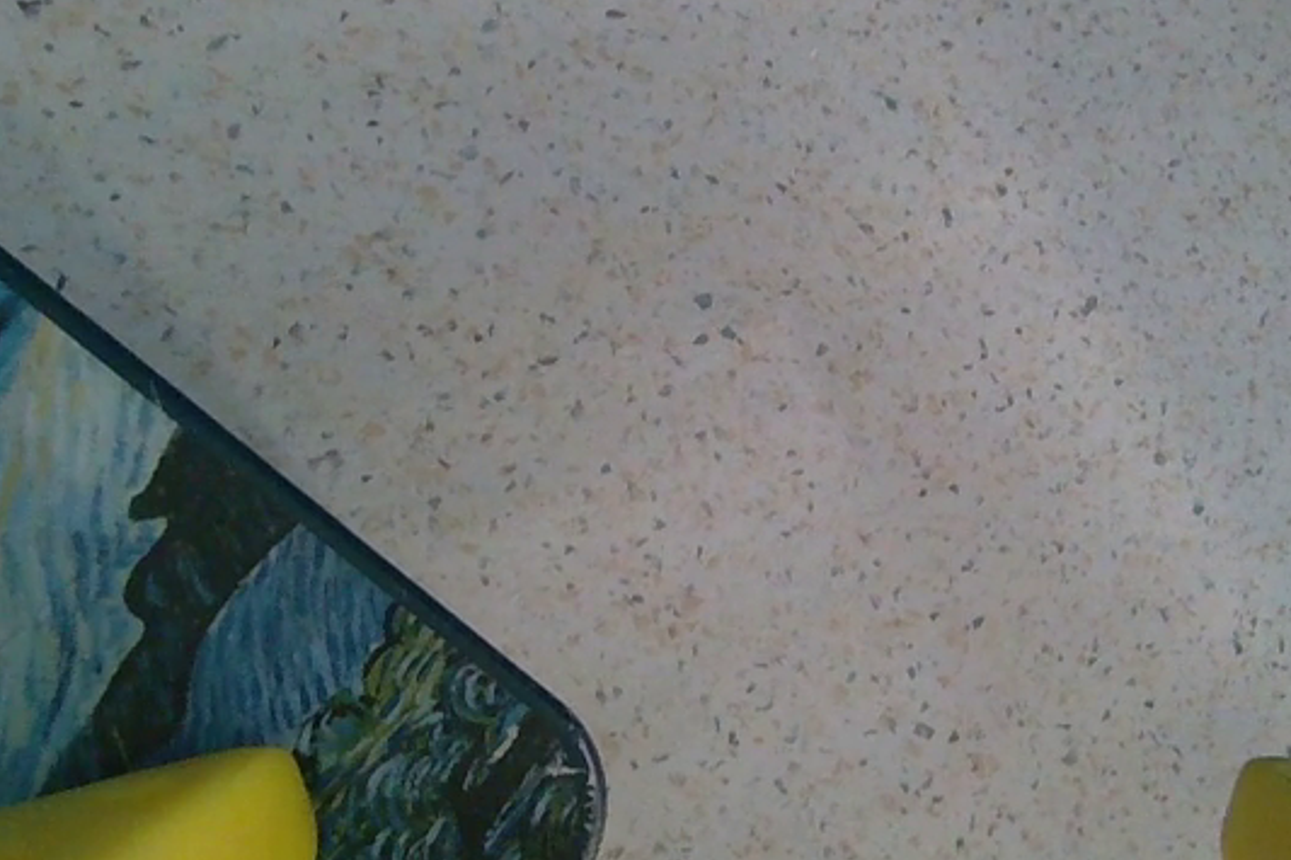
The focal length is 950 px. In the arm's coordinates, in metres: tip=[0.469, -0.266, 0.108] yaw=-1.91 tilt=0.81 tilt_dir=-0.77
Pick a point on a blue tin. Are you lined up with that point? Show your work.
Blue tin: at (243, 703)
Going straight down, the gripper lands at: (564, 751)
Error right in the image ≈ -0.049 m
Error up in the image ≈ 0.009 m
Image right, in the arm's axes = (cos(yaw), sin(yaw)) = (cos(-1.91), sin(-1.91)) = (-0.333, -0.943)
Image up, in the arm's axes = (-sin(yaw), cos(yaw)) = (0.943, -0.333)
Move = error right × image right + error up × image up = -0.049 × (-0.333, -0.943) + 0.009 × (0.943, -0.333) = (0.025, 0.043) m
Goal = tip + move = (0.469, -0.266) + (0.025, 0.043) = (0.494, -0.223) m
Length of the move = √(0.025² + 0.043²) = 0.050 m
Lined up (within 0.02 m)? 0.050 ≥ 0.02, so no
